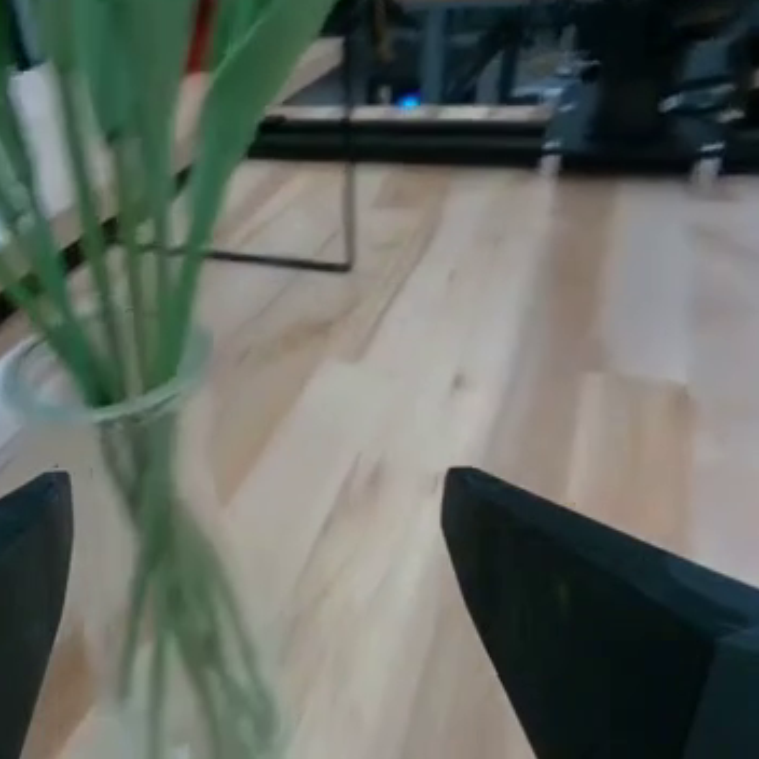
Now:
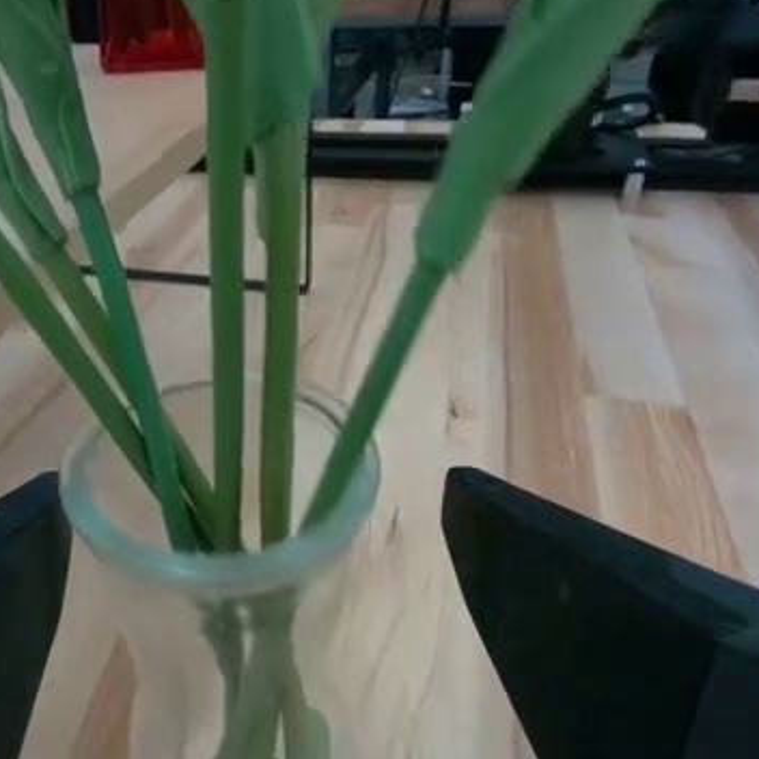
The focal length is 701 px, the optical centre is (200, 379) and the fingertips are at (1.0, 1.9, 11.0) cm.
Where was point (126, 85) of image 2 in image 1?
[183, 84]
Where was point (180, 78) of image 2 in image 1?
[205, 78]
